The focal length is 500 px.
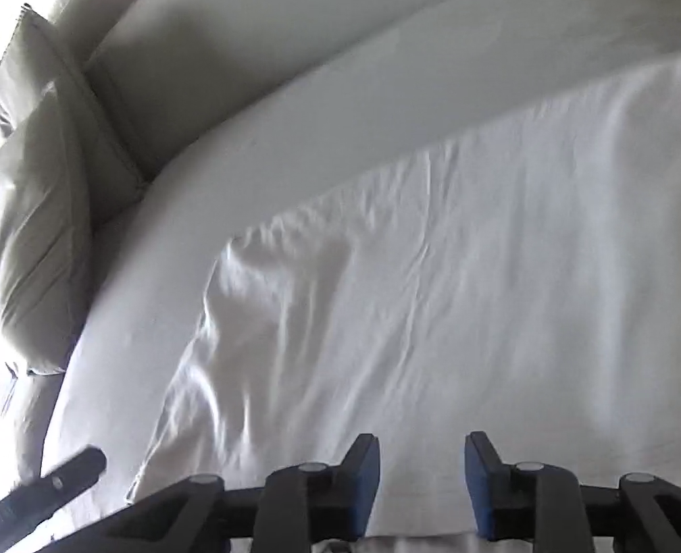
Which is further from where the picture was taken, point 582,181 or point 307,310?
point 307,310

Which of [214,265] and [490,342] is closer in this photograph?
[490,342]

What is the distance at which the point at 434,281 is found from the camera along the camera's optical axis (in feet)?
0.864

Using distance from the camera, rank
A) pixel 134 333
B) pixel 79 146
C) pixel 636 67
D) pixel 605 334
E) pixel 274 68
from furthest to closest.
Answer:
pixel 79 146, pixel 274 68, pixel 134 333, pixel 636 67, pixel 605 334

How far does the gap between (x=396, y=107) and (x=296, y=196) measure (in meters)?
0.111

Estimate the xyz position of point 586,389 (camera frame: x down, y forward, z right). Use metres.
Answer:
(0.044, 0.175, 0.095)

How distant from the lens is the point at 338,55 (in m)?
0.546

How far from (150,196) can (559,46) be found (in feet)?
2.069

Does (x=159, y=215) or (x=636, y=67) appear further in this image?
(x=159, y=215)

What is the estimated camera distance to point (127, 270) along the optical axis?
2.107 feet

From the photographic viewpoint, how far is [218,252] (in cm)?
46.3

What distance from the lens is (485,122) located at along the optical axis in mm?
314

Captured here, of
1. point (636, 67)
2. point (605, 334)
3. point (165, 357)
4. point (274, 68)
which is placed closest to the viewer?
point (605, 334)

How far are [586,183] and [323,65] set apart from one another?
0.411 m

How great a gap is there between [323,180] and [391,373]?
0.211m

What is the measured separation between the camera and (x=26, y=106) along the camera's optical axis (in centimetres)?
78.2

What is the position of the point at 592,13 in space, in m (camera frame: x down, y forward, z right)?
(-0.208, 0.310, 0.181)

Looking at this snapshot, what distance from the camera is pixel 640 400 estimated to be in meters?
0.158

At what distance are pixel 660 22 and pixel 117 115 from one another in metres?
0.865

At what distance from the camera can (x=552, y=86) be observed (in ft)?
0.966

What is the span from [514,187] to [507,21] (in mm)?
202

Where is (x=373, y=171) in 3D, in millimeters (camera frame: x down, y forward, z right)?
(-76, 359, 23)

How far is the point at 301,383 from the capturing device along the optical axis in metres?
0.284
